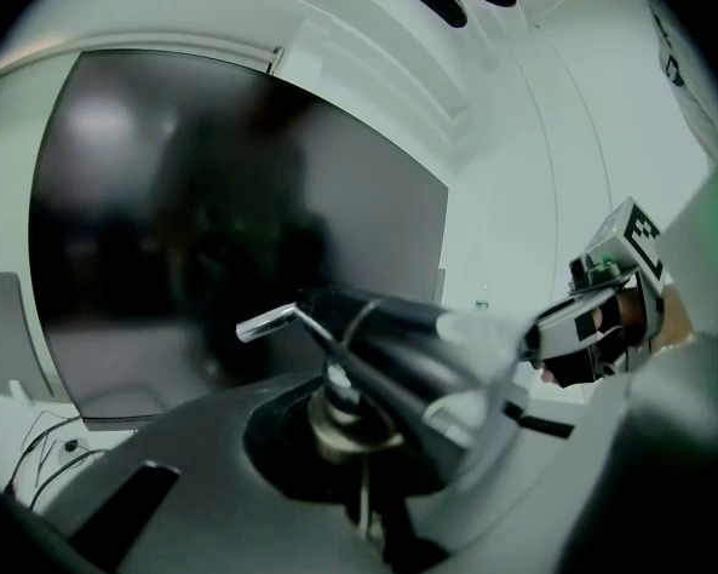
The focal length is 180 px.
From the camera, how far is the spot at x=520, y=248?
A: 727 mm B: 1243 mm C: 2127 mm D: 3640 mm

A

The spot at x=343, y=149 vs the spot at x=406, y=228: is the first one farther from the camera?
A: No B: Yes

A

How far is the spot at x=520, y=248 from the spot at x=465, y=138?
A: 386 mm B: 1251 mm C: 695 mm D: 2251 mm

C

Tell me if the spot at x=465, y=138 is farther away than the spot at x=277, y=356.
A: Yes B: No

A

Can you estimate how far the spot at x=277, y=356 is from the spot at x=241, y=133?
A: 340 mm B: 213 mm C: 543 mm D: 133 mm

B

